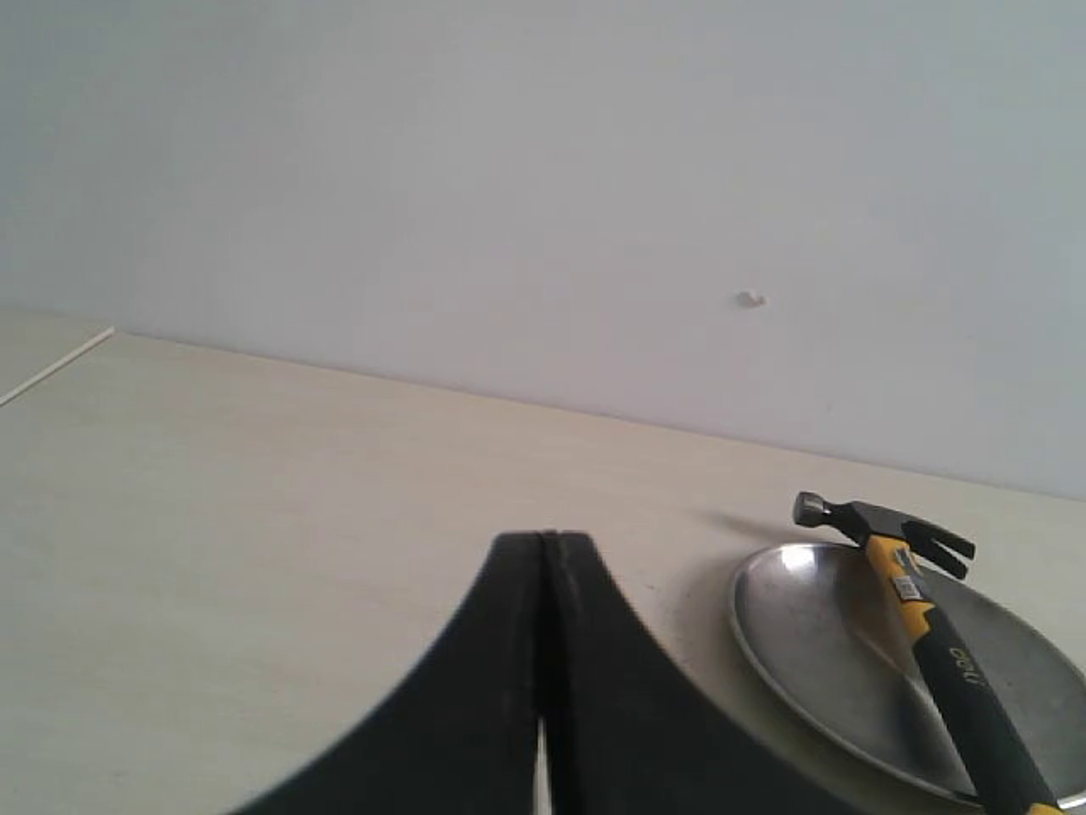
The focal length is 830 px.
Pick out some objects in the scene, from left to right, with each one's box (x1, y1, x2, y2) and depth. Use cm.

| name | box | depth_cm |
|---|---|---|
| round metal pan | [731, 543, 1086, 808] | 48.5 |
| hammer | [792, 492, 1061, 815] | 36.1 |

